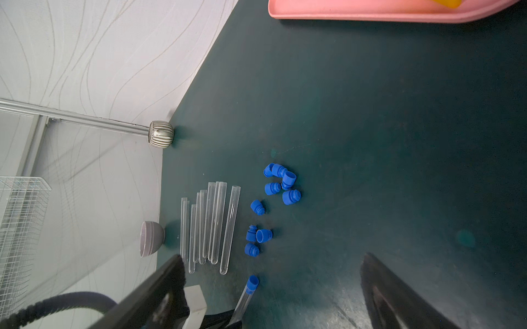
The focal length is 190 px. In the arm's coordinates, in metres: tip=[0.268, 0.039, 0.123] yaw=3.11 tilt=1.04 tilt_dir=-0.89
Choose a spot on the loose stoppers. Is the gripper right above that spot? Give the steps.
Loose stoppers: pixel (291, 196)
Spot straight below the gripper: (366, 242)
Offset right in the image ≈ -0.079 m
Offset up in the image ≈ 0.042 m
Image right, in the arm's axes = (cos(yaw), sin(yaw)) = (cos(3.11), sin(3.11)) = (-1.000, 0.032)
Image up, in the arm's axes = (-sin(yaw), cos(yaw)) = (-0.032, -1.000)
Move = offset right × image right + offset up × image up = -0.079 × (-1.000, 0.032) + 0.042 × (-0.032, -1.000) = (0.078, -0.045) m
Goal = tip + move = (0.268, 0.039) + (0.078, -0.045) = (0.346, -0.006) m
Length of the move = √(0.078² + (-0.045)²) = 0.090 m
Lined up (within 0.02 m)? 0.090 ≥ 0.02, so no
